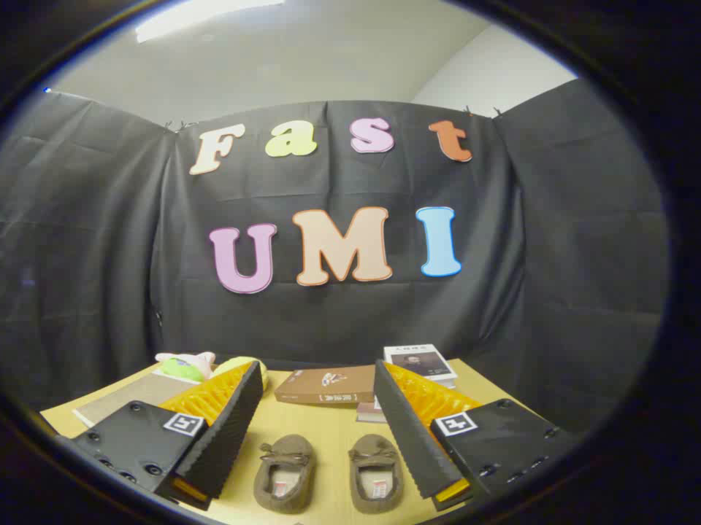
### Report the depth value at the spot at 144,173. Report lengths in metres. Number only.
0.784

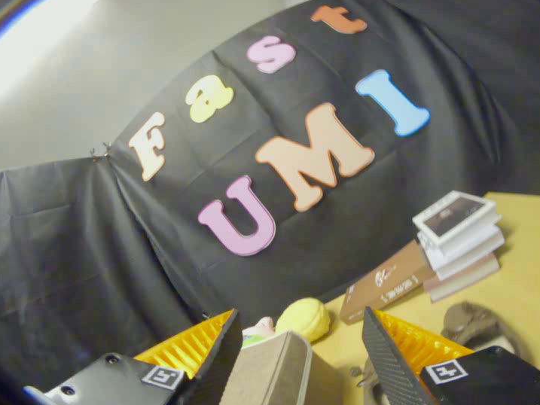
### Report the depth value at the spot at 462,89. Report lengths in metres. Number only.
0.674

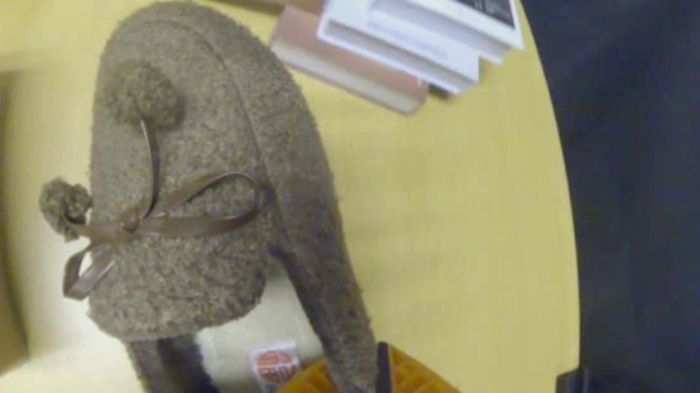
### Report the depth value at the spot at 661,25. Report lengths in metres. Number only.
0.657

